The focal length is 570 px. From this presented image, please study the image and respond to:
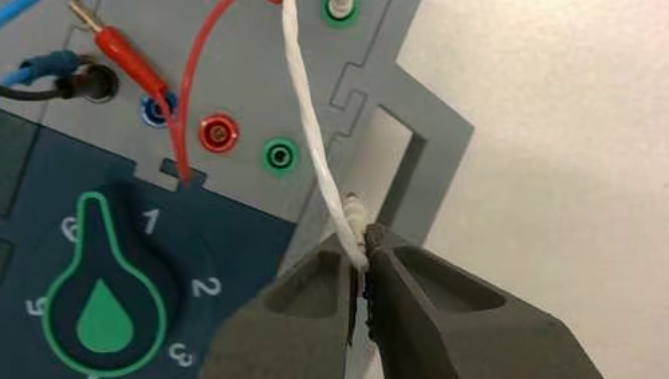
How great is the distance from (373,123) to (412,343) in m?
0.20

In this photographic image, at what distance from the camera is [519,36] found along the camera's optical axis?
0.28 meters

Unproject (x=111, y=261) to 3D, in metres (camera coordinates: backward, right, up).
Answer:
(-0.190, -0.074, -0.024)

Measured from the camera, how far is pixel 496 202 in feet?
0.99

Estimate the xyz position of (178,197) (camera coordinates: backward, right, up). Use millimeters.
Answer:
(-207, -57, -3)

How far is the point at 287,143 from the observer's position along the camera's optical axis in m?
0.20

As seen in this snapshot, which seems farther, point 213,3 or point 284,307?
point 213,3

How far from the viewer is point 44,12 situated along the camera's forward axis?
0.628 feet

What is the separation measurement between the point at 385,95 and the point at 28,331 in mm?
159

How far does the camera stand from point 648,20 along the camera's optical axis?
0.29 metres

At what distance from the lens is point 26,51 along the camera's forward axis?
0.635 feet

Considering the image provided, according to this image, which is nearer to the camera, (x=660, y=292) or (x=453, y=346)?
(x=453, y=346)

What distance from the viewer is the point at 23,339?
0.702 ft

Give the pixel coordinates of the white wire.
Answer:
(302, 82)

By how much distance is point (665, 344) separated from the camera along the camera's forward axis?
324mm

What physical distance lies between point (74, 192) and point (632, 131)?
269 millimetres

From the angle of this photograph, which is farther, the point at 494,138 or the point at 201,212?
the point at 494,138
